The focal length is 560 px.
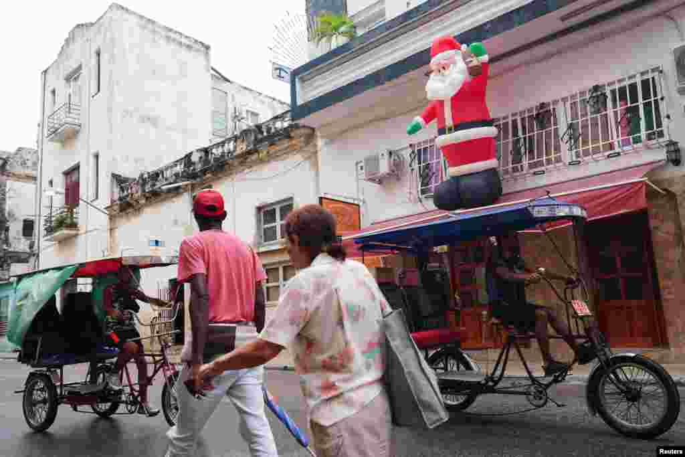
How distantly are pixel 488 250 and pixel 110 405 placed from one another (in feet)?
15.2

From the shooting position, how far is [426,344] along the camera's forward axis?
5969mm

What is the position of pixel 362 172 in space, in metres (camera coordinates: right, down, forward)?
(0.47, -1.28, 12.84)

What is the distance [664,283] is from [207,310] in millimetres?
7652

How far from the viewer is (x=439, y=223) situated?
596 cm

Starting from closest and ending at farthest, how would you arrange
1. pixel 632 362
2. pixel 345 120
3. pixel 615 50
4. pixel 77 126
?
pixel 632 362 → pixel 615 50 → pixel 345 120 → pixel 77 126

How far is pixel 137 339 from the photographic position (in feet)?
19.3

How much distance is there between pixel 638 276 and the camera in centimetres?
918

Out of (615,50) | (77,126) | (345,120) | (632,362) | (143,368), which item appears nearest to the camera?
(632,362)

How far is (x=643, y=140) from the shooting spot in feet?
28.6

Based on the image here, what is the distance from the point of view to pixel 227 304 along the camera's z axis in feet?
10.5

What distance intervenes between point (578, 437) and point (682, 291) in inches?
185

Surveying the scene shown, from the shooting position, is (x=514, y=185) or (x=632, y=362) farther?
(x=514, y=185)

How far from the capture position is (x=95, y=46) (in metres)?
23.1

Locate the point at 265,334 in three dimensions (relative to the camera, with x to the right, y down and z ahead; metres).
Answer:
(-0.29, 0.40, 2.11)

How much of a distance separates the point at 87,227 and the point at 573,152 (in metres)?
19.2

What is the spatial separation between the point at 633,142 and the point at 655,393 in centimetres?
555

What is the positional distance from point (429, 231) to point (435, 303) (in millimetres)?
910

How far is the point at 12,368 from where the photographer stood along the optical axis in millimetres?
15289

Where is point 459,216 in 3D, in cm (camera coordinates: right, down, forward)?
(123, -13, 591)

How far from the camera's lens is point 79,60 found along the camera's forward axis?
24.2m

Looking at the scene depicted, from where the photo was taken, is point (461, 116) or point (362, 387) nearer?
point (362, 387)
